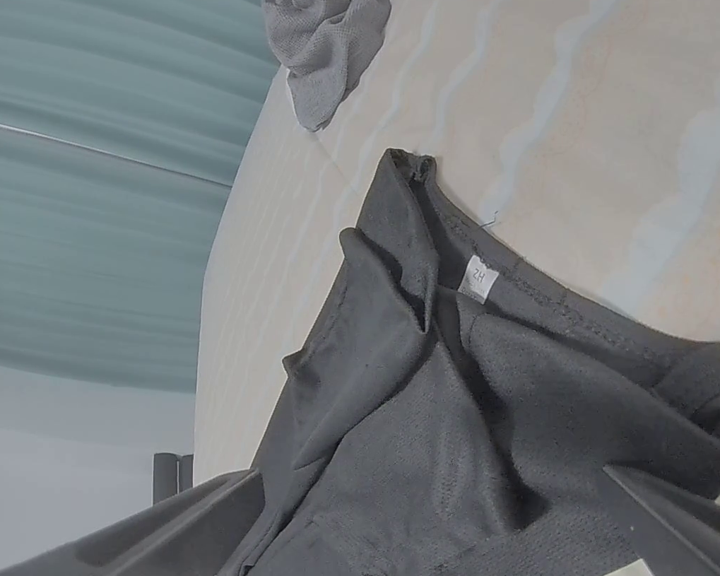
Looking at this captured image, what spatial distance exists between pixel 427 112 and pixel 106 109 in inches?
67.45

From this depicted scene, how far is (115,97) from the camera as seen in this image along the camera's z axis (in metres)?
1.311

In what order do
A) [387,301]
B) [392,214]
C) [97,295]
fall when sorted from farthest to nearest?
[97,295] → [392,214] → [387,301]

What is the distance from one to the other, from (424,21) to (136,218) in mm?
1847

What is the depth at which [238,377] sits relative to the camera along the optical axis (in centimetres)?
54.2

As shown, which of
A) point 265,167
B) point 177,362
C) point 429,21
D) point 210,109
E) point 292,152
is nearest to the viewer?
point 429,21

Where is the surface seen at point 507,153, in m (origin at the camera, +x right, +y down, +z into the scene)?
(0.065, -0.061, 0.150)

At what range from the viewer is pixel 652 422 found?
0.224 ft

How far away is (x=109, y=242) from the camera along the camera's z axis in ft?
5.643

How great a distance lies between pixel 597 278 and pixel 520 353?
3.6cm

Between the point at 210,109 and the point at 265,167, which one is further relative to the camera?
the point at 210,109

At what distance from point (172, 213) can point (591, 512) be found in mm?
1960

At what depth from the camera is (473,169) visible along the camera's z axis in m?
0.169

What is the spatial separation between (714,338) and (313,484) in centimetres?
23.9

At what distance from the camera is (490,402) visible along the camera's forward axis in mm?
121

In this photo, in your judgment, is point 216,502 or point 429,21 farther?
point 429,21

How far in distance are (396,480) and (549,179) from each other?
14.3 cm

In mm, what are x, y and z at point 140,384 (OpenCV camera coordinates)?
(-1558, 655, 2382)

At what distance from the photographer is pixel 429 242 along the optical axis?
0.557 feet

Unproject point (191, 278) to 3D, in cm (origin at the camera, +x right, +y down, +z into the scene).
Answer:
(-94.1, -5.3, 198.3)

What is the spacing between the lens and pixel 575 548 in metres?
0.079

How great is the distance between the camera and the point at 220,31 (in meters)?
1.267

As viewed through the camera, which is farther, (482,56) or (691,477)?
(482,56)
